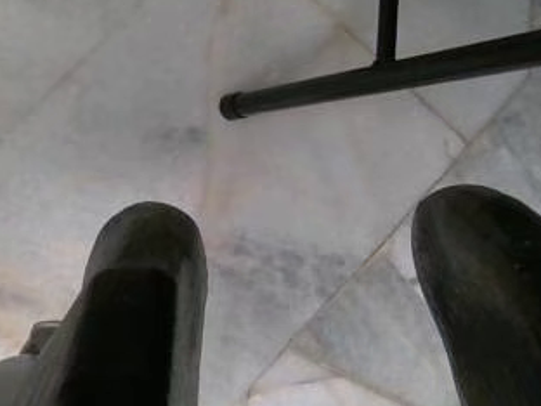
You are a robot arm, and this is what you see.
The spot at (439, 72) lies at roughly 46.6 cm from the camera.
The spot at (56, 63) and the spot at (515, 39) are 40.4 cm apart.
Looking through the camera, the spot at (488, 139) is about 69.6 cm away.
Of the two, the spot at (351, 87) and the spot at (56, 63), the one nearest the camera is the spot at (351, 87).
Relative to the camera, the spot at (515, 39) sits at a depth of 42.2 cm.
